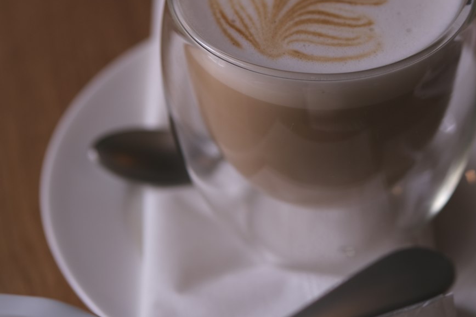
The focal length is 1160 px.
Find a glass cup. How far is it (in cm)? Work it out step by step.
Position in the image: (326, 136)
Endpoints: (179, 143), (474, 130)
Size in the image = √((474 − 179)² + (143 − 130)²) = 295 px
Real size ≈ 8.1 cm
Distance from the camera = focal length × real size / size in the image = 1160 × 8.1 / 295 = 31.9 cm
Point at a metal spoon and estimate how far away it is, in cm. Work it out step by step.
Position in the image: (141, 156)
Endpoints: (91, 144), (187, 170)
Size in the image = √((187 − 91)² + (170 − 144)²) = 99 px
Real size ≈ 3.0 cm
Distance from the camera = focal length × real size / size in the image = 1160 × 3.0 / 99 = 35.2 cm
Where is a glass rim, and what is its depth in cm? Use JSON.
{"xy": [326, 77], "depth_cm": 28.2}
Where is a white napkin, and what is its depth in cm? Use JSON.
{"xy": [254, 295], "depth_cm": 31.1}
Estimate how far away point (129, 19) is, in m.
0.412
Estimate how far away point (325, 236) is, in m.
0.337
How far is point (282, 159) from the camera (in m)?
0.312
